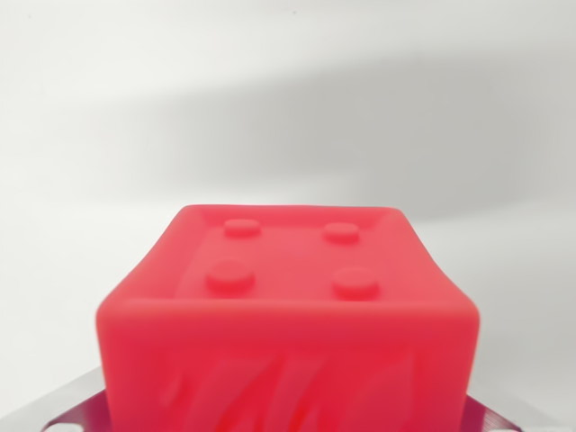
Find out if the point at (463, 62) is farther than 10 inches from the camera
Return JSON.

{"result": false}

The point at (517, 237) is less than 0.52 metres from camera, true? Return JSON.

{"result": true}

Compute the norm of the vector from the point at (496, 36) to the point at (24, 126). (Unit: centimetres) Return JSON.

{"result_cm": 20.8}

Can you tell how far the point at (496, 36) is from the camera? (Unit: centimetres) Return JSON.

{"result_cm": 19.2}

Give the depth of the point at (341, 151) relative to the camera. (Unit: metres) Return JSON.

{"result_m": 0.207}

